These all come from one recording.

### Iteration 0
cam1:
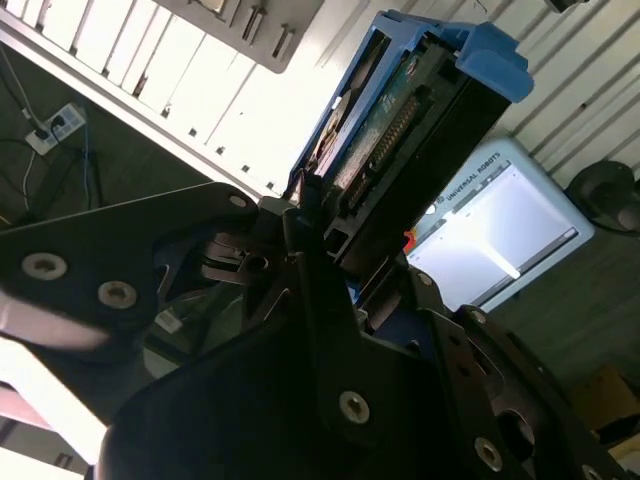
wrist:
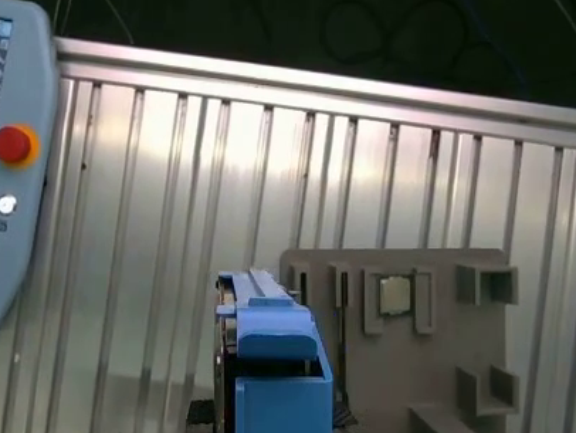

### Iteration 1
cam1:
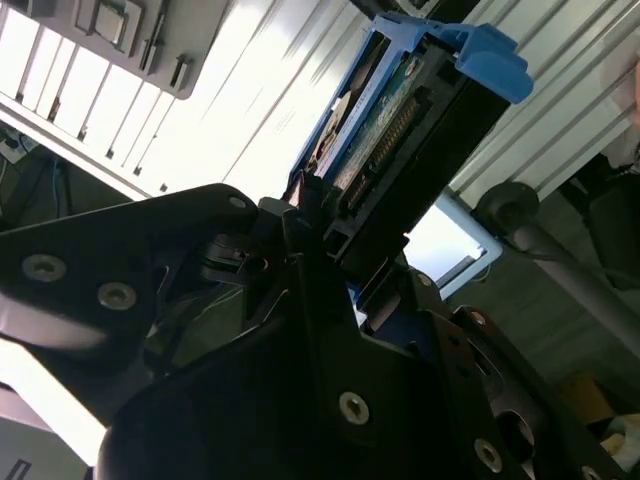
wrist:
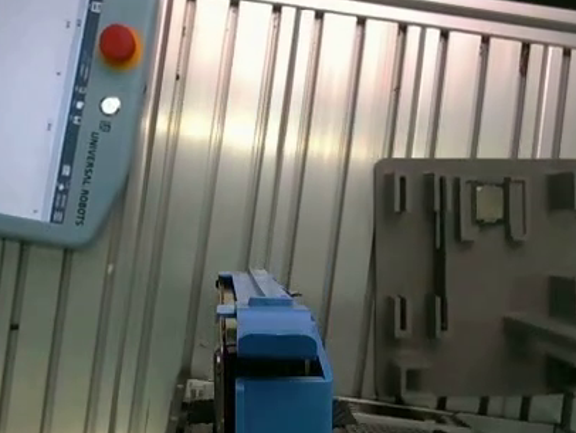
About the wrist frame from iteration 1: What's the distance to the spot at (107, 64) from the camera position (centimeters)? 46.0 centimeters
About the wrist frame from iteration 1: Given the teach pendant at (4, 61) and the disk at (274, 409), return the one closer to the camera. the disk
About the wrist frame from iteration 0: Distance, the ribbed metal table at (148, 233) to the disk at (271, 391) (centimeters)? 41.0 centimeters
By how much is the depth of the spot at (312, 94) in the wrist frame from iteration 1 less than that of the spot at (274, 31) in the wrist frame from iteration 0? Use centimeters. 84.0 centimeters
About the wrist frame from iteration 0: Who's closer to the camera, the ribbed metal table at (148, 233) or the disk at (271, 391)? the disk
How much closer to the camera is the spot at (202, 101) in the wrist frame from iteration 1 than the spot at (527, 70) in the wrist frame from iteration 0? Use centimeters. 93.8 centimeters
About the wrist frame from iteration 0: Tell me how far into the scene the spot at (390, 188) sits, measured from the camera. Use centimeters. 53.8 centimeters
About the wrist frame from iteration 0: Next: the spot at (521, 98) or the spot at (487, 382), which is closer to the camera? the spot at (487, 382)
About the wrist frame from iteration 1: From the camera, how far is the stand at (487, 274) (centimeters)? 53.8 centimeters
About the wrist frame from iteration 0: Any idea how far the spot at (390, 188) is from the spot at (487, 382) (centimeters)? 19.8 centimeters
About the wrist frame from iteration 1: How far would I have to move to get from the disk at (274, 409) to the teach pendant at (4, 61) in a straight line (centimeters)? 45.1 centimeters
